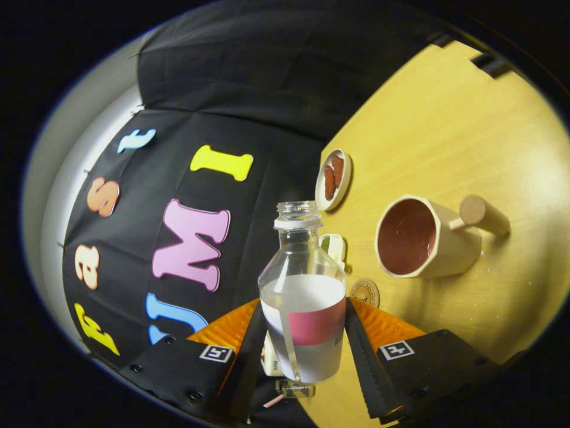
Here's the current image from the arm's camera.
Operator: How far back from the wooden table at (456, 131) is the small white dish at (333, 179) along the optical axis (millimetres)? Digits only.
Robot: 420
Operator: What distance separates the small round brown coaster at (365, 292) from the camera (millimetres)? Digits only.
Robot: 294
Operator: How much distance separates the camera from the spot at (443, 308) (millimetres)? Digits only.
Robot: 139
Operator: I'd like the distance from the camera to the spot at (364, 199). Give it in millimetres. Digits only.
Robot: 399
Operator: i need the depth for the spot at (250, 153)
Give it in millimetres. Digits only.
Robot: 873
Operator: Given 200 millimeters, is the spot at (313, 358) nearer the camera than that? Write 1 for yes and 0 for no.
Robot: 1
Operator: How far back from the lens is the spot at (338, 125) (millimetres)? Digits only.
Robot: 898
